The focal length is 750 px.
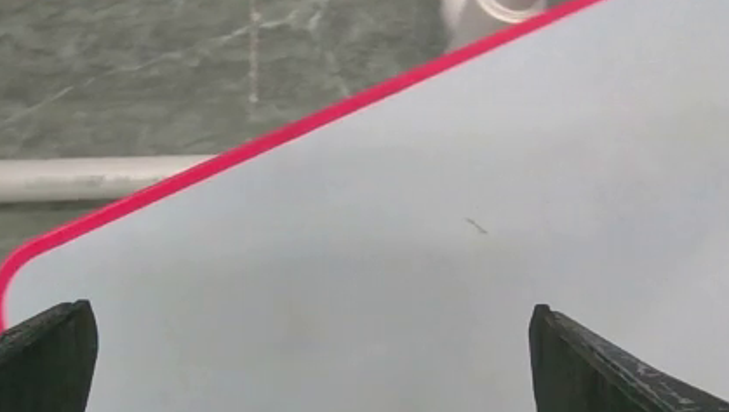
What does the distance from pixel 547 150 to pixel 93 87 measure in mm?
310

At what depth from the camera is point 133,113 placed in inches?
19.11

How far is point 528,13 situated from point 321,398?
0.189 meters

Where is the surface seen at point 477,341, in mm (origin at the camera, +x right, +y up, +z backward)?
(47, -57, -317)

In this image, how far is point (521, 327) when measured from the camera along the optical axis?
32.4cm

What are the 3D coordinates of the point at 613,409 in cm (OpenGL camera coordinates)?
(3.3, -2.7, -10.0)

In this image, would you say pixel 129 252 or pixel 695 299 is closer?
pixel 129 252

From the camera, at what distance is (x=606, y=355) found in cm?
11.2

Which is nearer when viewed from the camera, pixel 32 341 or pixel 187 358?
pixel 32 341

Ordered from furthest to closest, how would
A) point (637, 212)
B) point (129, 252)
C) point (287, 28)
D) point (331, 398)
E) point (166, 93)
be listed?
point (287, 28)
point (166, 93)
point (637, 212)
point (331, 398)
point (129, 252)

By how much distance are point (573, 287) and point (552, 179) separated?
1.94 inches

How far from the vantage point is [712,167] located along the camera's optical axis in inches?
14.15

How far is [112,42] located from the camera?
20.00 inches

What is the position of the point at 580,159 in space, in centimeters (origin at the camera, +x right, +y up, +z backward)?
(9.3, 2.0, -33.0)

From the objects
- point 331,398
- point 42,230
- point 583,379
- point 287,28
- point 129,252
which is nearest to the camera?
point 583,379

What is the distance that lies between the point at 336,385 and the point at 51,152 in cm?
27.3

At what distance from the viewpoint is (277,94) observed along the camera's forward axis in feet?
1.668

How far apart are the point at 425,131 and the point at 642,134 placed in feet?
0.357

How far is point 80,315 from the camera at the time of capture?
139 mm

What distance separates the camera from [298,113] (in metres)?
0.504

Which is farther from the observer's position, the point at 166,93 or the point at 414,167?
the point at 166,93

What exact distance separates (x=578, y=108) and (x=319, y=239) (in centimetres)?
12.9

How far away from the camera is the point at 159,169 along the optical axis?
44.3cm
